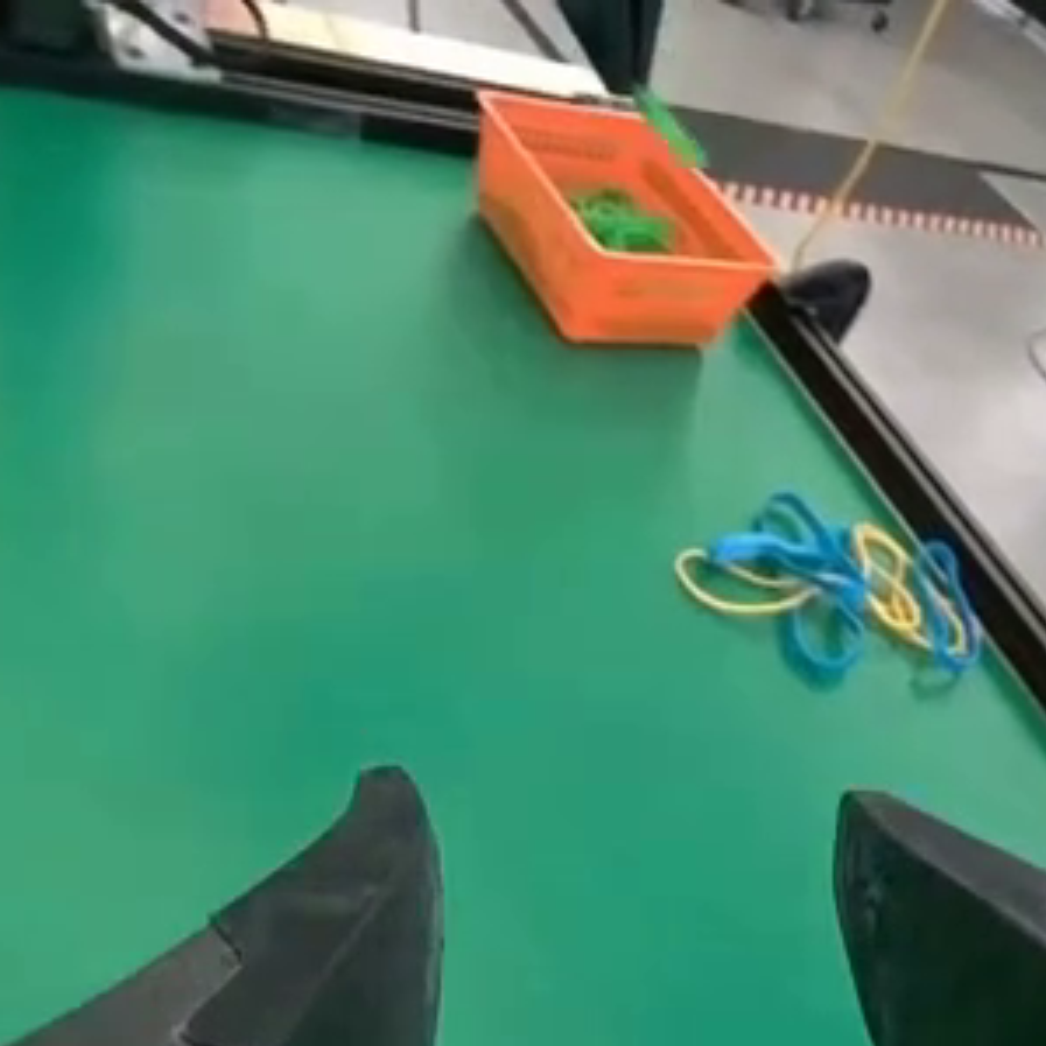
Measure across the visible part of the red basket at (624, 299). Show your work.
Actual span ≈ 17.4 cm
Opposite edges: (486, 96), (708, 338)
Span in the image = √((708 − 486)² + (338 − 96)²) = 328 px
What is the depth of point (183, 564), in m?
0.38
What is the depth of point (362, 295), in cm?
52.6
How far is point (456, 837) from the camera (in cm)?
34.1
